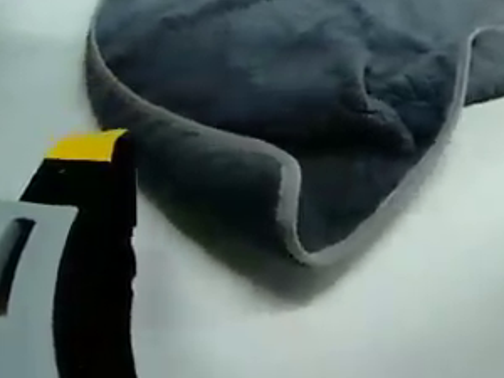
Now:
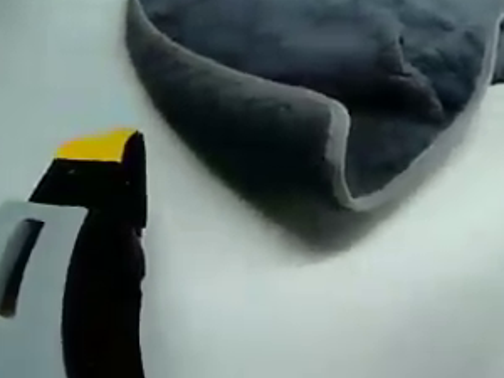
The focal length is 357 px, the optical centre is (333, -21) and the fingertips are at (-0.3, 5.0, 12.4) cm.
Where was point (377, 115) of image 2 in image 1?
[346, 154]
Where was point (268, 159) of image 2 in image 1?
[228, 213]
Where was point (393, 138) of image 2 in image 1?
[362, 179]
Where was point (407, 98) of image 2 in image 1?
[374, 135]
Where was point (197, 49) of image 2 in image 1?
[153, 97]
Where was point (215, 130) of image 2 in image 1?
[175, 185]
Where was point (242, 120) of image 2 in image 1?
[198, 176]
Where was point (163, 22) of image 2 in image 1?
[122, 66]
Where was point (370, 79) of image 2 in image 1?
[334, 119]
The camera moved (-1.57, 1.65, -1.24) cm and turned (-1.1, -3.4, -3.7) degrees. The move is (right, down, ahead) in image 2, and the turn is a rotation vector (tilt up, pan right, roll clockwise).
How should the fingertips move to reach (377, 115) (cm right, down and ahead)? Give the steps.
Same point in image 1: (346, 154)
Lens distortion: too large to triangulate
Depth: about 20.3 cm
Right of the camera: about 2.7 cm
Down from the camera: about 8.2 cm
Offset = (right, down, depth) - fingertips = (2.7, 8.2, 20.3) - (-0.3, 5.0, 12.4) = (3.0, 3.2, 7.9) cm
Between the fingers? no
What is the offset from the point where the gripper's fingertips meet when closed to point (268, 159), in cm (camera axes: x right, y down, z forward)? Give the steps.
Same point in image 1: (228, 213)
Lens distortion: too large to triangulate
Depth: about 14.7 cm
Right of the camera: about -3.0 cm
Down from the camera: about 8.3 cm
Offset = (right, down, depth) - fingertips = (-3.0, 8.3, 14.7) - (-0.3, 5.0, 12.4) = (-2.7, 3.3, 2.3) cm
Between the fingers? no
